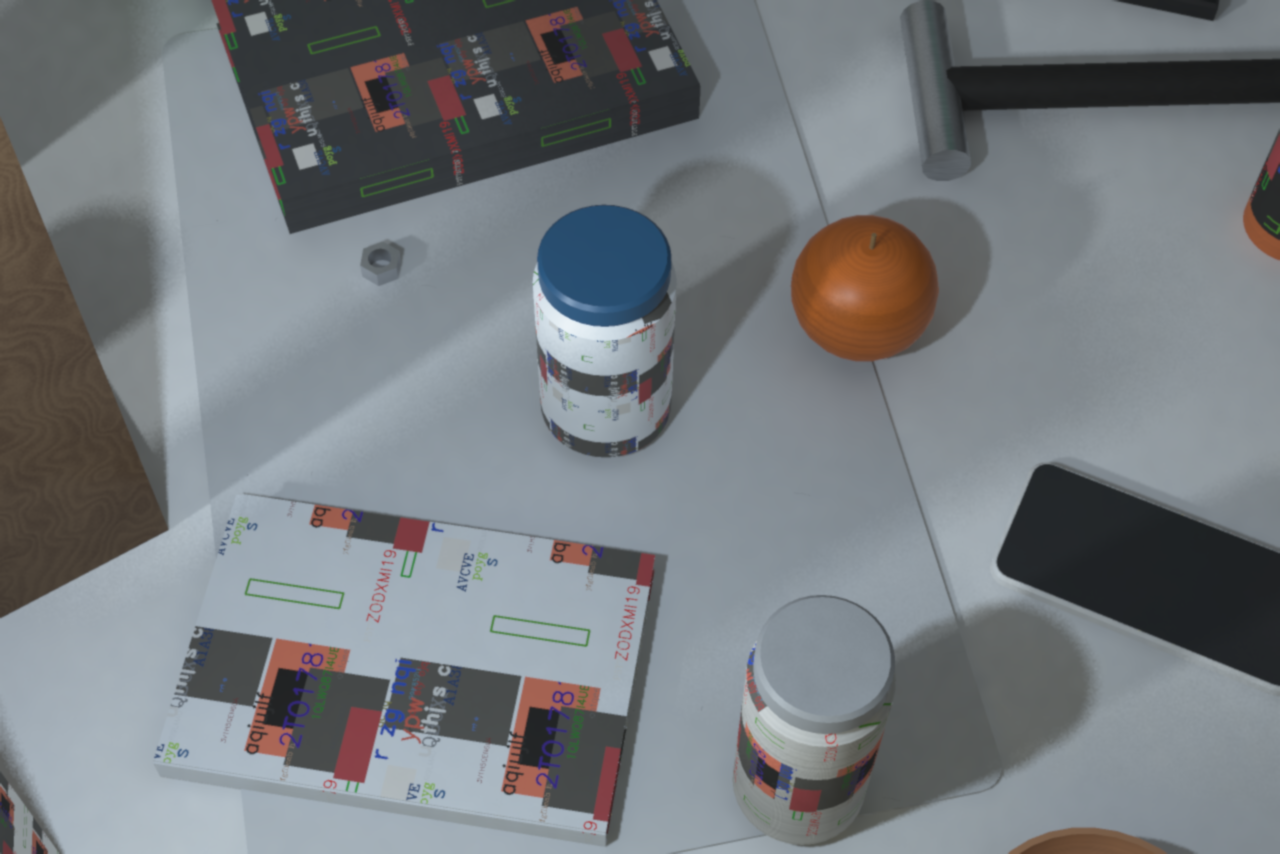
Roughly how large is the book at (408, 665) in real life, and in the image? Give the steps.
True size ≈ 20.6 cm
Endpoints: (194, 631), (630, 701)
Apparent size = √((630 - 194)² + (701 - 631)²) = 442 px
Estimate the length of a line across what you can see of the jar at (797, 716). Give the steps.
True size ≈ 5.7 cm
Endpoints: (742, 702), (881, 737)
Apparent size = √((881 - 742)² + (737 - 702)²) = 143 px
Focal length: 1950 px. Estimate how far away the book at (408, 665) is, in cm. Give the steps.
Depth = focal length × true size / apparent size = 1950 × 20.6 / 442 = 90.9 cm
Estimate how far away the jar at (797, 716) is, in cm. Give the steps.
Depth = focal length × true size / apparent size = 1950 × 5.7 / 143 = 77.7 cm
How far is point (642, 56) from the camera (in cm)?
108.1
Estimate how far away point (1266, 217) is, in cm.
103.4
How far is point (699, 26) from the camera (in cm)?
113.1
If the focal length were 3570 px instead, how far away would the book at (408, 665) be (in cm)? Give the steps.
Depth = focal length × true size / apparent size = 3570 × 20.6 / 442 = 166.4 cm
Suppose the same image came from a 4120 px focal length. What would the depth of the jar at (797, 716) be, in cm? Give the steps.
Depth = focal length × true size / apparent size = 4120 × 5.7 / 143 = 164.2 cm
